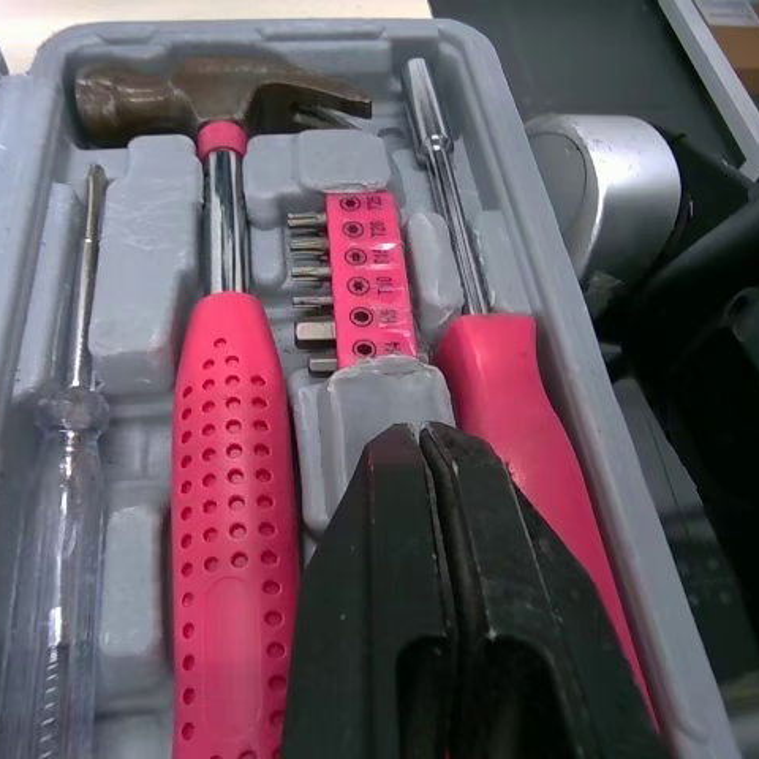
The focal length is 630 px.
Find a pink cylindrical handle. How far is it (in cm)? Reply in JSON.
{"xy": [233, 489], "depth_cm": 10.0}
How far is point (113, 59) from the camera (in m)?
0.151
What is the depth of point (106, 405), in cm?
11.5
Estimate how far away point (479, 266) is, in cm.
13.2
